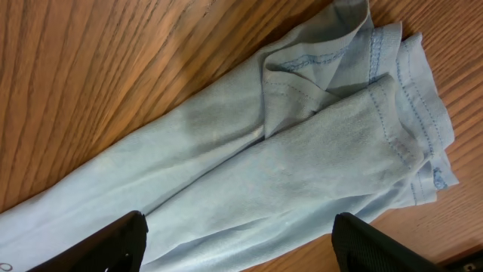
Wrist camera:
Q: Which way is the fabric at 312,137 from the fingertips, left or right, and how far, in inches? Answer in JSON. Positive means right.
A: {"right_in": 2.0}
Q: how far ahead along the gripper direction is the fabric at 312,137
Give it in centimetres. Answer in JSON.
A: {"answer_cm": 8.5}
